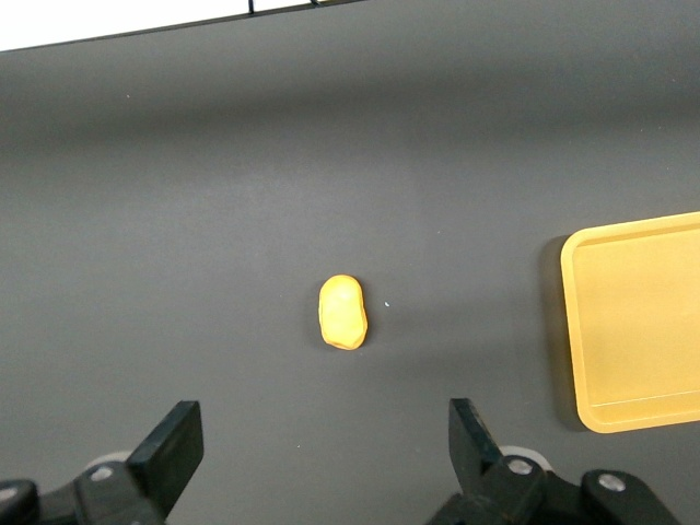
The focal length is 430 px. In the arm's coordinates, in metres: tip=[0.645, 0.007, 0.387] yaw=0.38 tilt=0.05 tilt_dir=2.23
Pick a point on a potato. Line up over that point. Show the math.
Potato: at (342, 312)
Spot straight below the gripper: (349, 308)
Offset right in the image ~ -0.009 m
Offset up in the image ~ -0.005 m
Image right, in the arm's axes = (cos(yaw), sin(yaw)) = (cos(0.38), sin(0.38)) = (0.929, 0.371)
Image up, in the arm's axes = (-sin(yaw), cos(yaw)) = (-0.371, 0.929)
Move = offset right * image right + offset up * image up = -0.009 * (0.929, 0.371) + (-0.005) * (-0.371, 0.929) = (-0.007, -0.008) m
Target = tip + move = (0.645, 0.007) + (-0.007, -0.008) = (0.638, -0.001) m
Distance to move = sqrt((-0.007)**2 + (-0.008)**2) = 0.011 m
Lined up already (within 0.02 m)? 0.011 < 0.02, so yes
